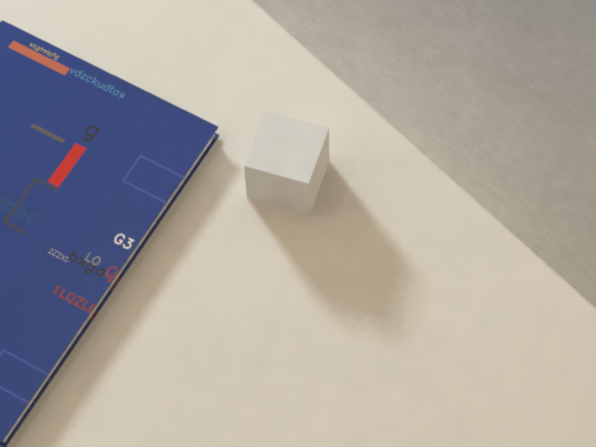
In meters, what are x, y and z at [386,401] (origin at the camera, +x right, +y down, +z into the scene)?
(0.041, 0.084, 0.847)

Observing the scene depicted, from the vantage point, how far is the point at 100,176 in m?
0.89

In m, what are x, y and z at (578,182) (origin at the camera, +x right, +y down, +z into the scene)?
(0.292, -0.042, 1.880)

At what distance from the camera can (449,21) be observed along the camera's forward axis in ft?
6.48

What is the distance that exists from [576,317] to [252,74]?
0.21m

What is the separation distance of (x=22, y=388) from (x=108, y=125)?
14.6 centimetres

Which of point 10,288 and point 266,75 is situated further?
point 266,75

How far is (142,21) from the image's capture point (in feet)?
3.11

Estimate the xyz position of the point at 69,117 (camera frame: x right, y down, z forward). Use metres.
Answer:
(-0.115, -0.053, 0.910)

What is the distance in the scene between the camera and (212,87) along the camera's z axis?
0.93 m

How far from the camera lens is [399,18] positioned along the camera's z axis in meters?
1.98

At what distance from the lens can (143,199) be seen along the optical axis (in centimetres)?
88.8

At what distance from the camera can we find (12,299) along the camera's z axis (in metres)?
0.86

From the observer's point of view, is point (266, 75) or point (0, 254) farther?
point (266, 75)

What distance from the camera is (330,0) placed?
6.534 feet

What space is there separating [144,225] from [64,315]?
60 millimetres

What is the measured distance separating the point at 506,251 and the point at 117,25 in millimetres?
238

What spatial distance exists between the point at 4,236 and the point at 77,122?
0.07 metres

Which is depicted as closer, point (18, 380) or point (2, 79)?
point (18, 380)

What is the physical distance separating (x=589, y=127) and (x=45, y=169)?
110.5 cm

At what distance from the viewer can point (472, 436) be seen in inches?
33.01
